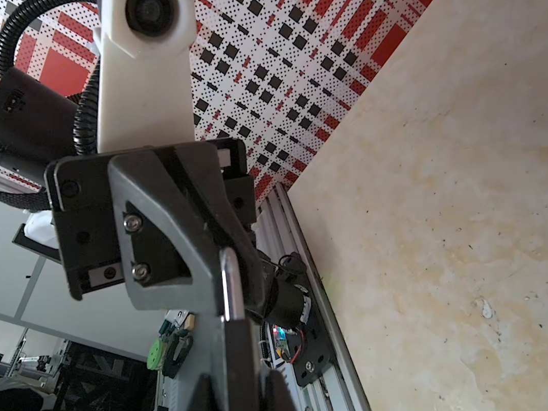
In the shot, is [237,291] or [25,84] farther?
[25,84]

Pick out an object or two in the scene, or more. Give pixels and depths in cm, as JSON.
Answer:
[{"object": "black padlock", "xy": [237, 410], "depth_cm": 7.9}]

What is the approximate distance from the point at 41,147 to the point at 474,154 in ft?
1.407

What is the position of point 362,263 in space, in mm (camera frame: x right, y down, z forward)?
(116, 73, 487)

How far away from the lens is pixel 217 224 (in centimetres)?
12.0

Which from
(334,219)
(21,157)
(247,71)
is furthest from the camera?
(247,71)

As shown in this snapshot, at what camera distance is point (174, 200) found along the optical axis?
0.122 metres

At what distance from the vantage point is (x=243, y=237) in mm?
113

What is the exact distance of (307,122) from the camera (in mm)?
732

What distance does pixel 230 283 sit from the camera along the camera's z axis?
9.3 centimetres

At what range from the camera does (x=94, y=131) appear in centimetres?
16.1

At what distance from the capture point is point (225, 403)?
8.1 centimetres

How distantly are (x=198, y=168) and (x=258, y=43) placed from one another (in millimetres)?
557

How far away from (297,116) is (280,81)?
8.0cm

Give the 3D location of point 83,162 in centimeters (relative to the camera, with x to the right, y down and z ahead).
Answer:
(-8.1, -1.7, 13.6)

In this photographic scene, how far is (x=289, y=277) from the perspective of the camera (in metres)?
0.574

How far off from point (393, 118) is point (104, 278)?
19.67 inches

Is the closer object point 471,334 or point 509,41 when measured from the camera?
point 471,334
